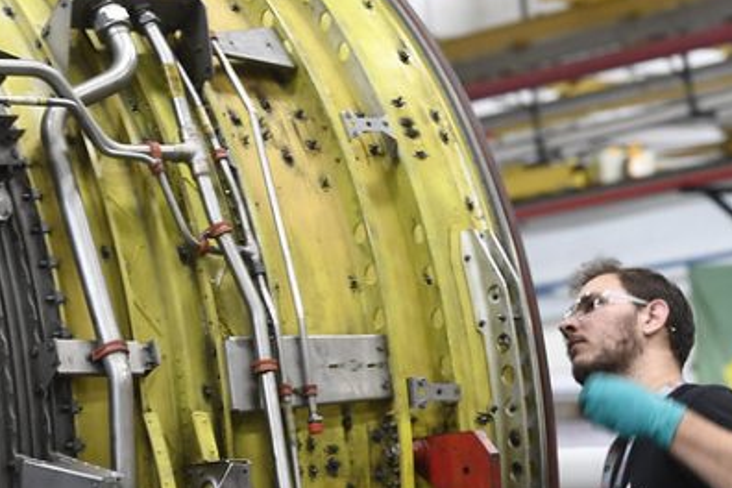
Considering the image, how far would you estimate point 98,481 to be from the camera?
2638 millimetres

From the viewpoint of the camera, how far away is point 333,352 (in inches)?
116

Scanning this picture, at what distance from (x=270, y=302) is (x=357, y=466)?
1.00 feet

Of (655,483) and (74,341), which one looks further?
(655,483)

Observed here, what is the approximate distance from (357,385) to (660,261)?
16.6 m

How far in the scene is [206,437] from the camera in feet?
9.12

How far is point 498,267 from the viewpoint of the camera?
3150 millimetres

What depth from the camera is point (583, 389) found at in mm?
3255

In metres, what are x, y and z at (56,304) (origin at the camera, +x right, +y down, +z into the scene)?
(-0.45, 0.09, 2.77)

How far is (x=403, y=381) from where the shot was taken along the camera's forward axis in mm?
3004

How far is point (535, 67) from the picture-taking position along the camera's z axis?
1569 cm

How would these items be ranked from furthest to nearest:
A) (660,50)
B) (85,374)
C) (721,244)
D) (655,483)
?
(721,244) > (660,50) > (655,483) > (85,374)

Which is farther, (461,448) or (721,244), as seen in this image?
(721,244)

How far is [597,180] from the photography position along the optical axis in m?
19.1

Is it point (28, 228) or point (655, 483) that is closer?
point (28, 228)

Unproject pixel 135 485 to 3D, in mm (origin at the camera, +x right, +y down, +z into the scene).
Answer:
(-326, 342, 2719)

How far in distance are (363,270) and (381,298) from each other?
0.19 ft

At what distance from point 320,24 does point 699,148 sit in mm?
16345

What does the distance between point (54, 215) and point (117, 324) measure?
0.63 ft

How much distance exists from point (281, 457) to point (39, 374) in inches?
14.8

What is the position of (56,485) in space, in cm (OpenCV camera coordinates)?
(-43, 33, 266)

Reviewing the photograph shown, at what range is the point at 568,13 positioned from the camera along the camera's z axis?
577 inches

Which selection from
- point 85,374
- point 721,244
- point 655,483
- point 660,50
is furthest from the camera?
point 721,244
